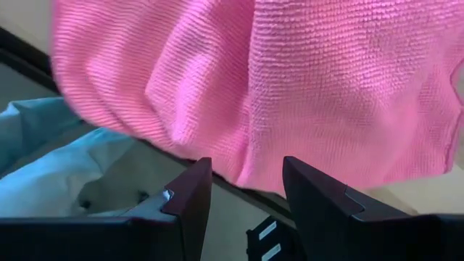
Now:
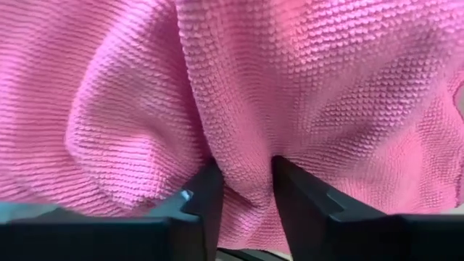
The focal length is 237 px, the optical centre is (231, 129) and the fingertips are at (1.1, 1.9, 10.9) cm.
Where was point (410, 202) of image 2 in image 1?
[399, 164]
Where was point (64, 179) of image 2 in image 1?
[143, 116]
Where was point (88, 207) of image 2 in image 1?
[156, 137]
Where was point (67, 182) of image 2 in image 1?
[145, 118]
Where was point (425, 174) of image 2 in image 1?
[419, 141]
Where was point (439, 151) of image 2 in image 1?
[433, 121]
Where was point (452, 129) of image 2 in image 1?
[444, 102]
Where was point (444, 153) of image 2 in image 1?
[437, 123]
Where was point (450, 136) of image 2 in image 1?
[442, 108]
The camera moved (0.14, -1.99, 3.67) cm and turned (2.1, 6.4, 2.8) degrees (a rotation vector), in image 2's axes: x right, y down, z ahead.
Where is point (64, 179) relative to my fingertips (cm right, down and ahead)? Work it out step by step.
In image 1: (143, 116)
Lens distortion: small
With the camera's turn undone = (143, 116) rotated by (-2.1, -6.4, -2.8) degrees = (111, 129)
Shift in y = 129 − 179 = -50 px
Pixels from centre = 129 − 129 = 0 px
Depth = (focal length × move down − pixels from centre × move ahead) ÷ shift = (237 × (-1.99) − 0 × 3.67) ÷ (-50) = (-471.63 − 0) ÷ (-50) = -471.63 ÷ (-50) = 9.4 cm
Right of the camera = (x − centre x) × depth ÷ focal length = (64 − 231) × 9.4 ÷ 237 = -6.6 cm
Down from the camera = (y − centre y) × depth ÷ focal length = (179 − 129) × 9.4 ÷ 237 = 2.0 cm
From the fingertips = (right, down, depth) − fingertips = (-6.6, 2.0, 9.4) − (1.1, 1.9, 10.9) = (-7.7, 0.1, -1.5) cm
Between the fingers? no
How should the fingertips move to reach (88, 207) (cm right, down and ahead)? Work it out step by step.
In image 1: (156, 137)
Lens distortion: small
With the camera's turn undone = (156, 137) rotated by (-2.1, -6.4, -2.8) degrees = (126, 151)
Shift in y = 151 − 207 = -56 px
Pixels from centre = 151 − 129 = 22 px
Depth = (focal length × move down − pixels from centre × move ahead) ÷ shift = (237 × (-1.99) − 22 × 3.67) ÷ (-56) = (-471.63 − 80.74) ÷ (-56) = -552.37 ÷ (-56) = 9.9 cm
Right of the camera = (x − centre x) × depth ÷ focal length = (88 − 231) × 9.9 ÷ 237 = -6.0 cm
Down from the camera = (y − centre y) × depth ÷ focal length = (207 − 129) × 9.9 ÷ 237 = 3.3 cm
From the fingertips = (right, down, depth) − fingertips = (-6.0, 3.3, 9.9) − (1.1, 1.9, 10.9) = (-7.1, 1.4, -1.0) cm
Between the fingers? no
